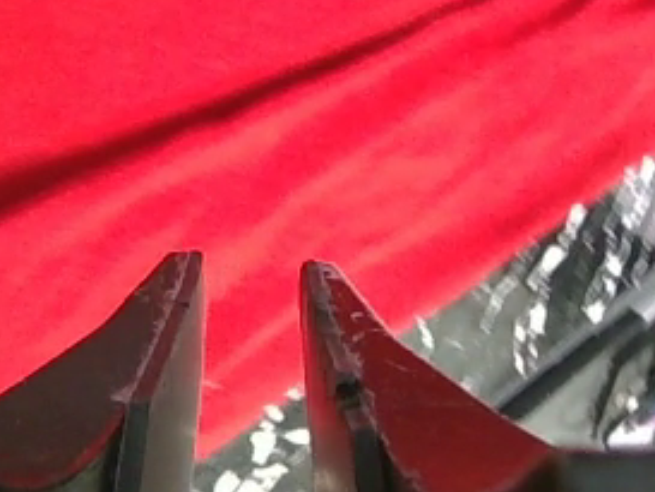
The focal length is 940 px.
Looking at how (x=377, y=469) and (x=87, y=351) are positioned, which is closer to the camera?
(x=377, y=469)

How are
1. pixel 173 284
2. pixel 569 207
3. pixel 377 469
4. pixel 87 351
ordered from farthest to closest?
pixel 569 207, pixel 173 284, pixel 87 351, pixel 377 469

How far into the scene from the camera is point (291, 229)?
0.25 metres

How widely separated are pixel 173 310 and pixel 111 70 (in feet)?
0.27

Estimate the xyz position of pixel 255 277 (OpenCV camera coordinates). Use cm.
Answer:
(-2.0, 0.8, 25.1)

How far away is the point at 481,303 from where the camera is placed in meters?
0.39

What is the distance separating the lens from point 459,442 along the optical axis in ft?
0.26

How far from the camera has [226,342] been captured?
10.06 inches

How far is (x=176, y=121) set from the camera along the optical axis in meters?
0.20

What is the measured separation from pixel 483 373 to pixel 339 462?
0.34 m

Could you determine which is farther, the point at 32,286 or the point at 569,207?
the point at 569,207

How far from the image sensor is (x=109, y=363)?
97 mm

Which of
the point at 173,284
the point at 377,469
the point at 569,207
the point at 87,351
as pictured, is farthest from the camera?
the point at 569,207

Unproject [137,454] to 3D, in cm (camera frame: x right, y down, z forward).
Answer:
(-1.7, 1.8, 8.4)

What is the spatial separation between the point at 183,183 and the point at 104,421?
13.2cm

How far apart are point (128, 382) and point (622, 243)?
0.41m

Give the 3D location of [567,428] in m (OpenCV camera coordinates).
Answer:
(0.136, 0.103, 0.558)

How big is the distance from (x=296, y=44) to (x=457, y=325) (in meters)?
0.19

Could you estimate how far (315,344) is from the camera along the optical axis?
4.68 inches

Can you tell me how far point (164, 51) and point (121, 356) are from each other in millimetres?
103

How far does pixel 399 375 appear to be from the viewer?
96 mm

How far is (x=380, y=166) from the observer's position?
265 millimetres
